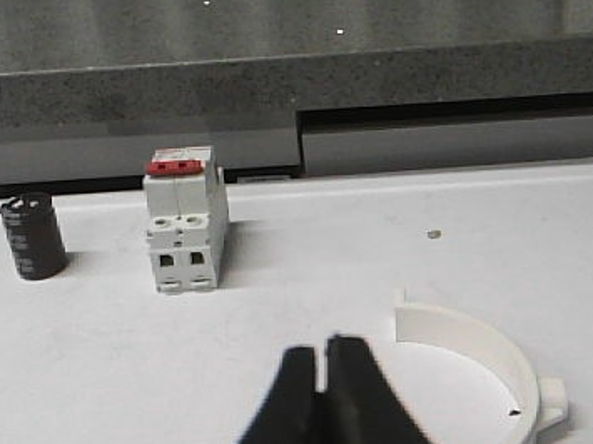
additional distance point column 465, row 109 beyond point column 545, row 317: 173 mm
additional distance point column 104, row 244 beyond point column 380, row 307: 88 mm
point column 89, row 109 camera depth: 592 mm
direct distance point column 104, row 244–point column 545, row 317: 294 mm
camera-to-point column 114, row 317 distance: 488 mm
point column 552, row 366 range from camera: 416 mm
range point column 465, row 109 to point column 114, row 317: 310 mm
point column 89, row 109 ↔ point column 380, row 307 distance: 264 mm
